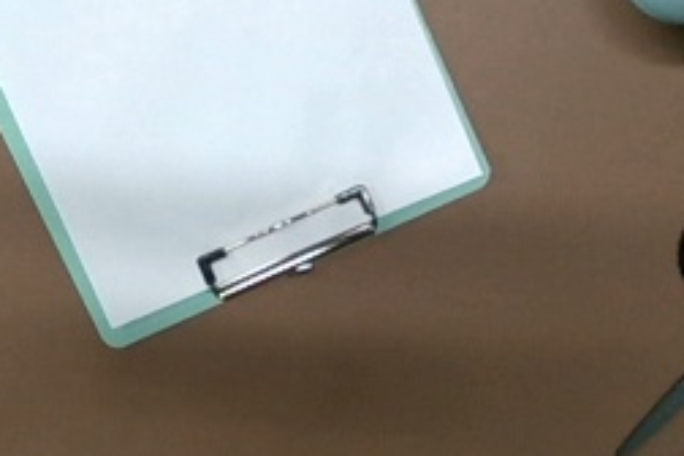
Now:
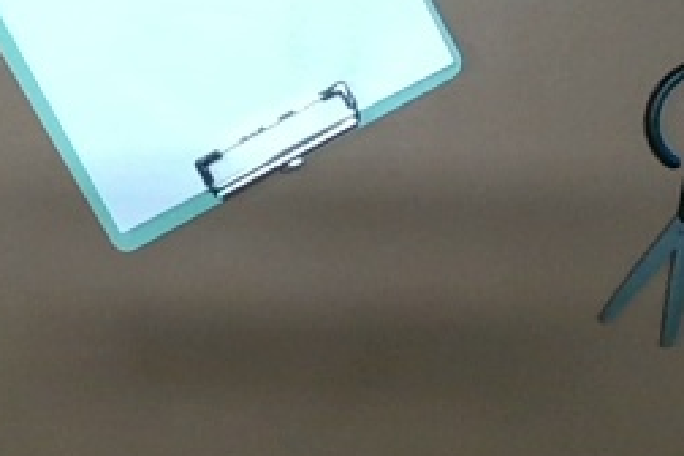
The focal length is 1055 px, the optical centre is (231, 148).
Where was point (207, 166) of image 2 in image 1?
[210, 265]
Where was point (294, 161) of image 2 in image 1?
[303, 265]
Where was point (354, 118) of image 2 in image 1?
[371, 224]
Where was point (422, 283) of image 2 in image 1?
[429, 404]
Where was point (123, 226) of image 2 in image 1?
[114, 321]
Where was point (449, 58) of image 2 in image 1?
[476, 169]
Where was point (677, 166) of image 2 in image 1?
out of view
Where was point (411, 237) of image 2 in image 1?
[422, 355]
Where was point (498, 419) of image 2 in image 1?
out of view
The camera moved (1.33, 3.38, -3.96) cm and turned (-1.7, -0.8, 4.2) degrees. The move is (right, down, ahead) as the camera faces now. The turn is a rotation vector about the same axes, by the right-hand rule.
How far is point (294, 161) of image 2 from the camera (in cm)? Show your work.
Match in image 1: (303, 265)
Lens distortion: small
With the camera's turn undone = (303, 265) rotated by (1.7, 0.8, -4.2) degrees = (325, 227)
Parallax in y = 227 - 161 = 66 px
Pixels from centre = 227 - 148 = 79 px
Depth = (focal length * move down - pixels from centre * move ahead) / parallax = (1055 * 3.38 - 79 * (-3.96)) / 66 = (3565.9 - (-312.84)) / 66 = 3878.74 / 66 = 58.8 cm
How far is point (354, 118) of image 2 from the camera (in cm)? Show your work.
Match in image 1: (371, 224)
Lens distortion: small
With the camera's turn undone = (371, 224) rotated by (1.7, 0.8, -4.2) degrees = (390, 182)
Parallax in y = 182 - 118 = 64 px
Pixels from centre = 182 - 148 = 34 px
Depth = (focal length * move down - pixels from centre * move ahead) / parallax = (1055 * 3.38 - 34 * (-3.96)) / 64 = (3565.9 - (-134.64)) / 64 = 3700.54 / 64 = 57.8 cm
